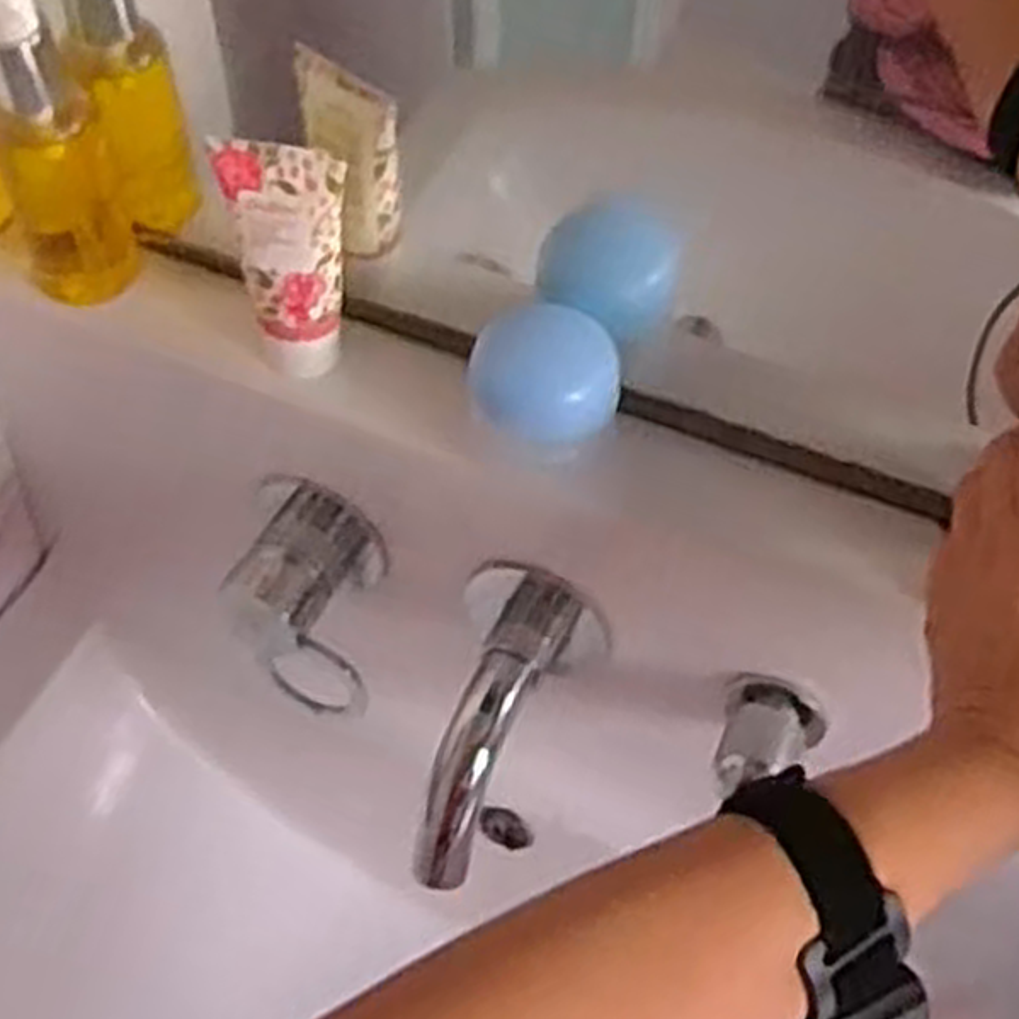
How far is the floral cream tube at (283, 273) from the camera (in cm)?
53.1
